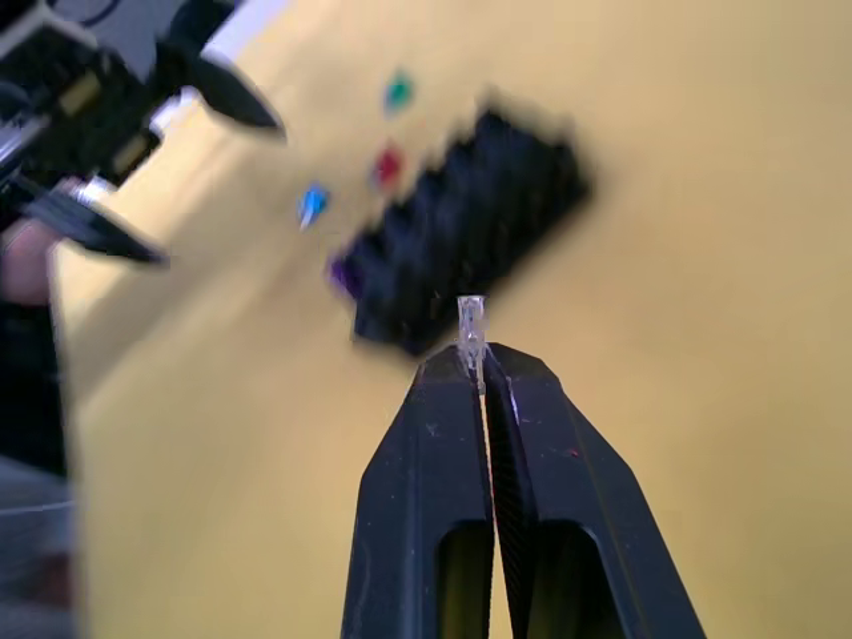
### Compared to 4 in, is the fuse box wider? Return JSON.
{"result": false}

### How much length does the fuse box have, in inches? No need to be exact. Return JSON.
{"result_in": 4}

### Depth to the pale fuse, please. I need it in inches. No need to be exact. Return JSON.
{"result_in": 4}

